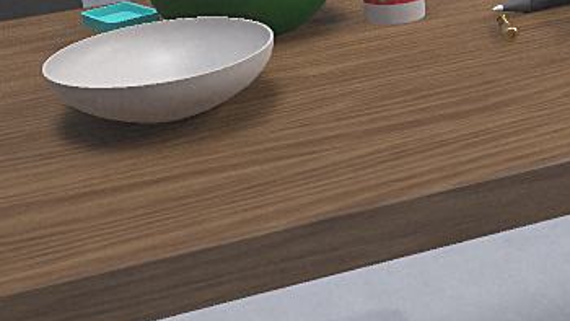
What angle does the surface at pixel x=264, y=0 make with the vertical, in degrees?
16 degrees

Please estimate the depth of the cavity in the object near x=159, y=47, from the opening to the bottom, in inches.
1.3 in

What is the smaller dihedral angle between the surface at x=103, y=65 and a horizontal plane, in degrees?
44 degrees

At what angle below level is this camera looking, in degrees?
26 degrees

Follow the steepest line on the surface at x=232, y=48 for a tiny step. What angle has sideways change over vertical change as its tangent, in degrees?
44 degrees

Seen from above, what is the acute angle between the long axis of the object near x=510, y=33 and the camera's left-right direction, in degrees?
83 degrees

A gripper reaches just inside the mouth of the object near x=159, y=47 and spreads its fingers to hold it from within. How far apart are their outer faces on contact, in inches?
5.1 in

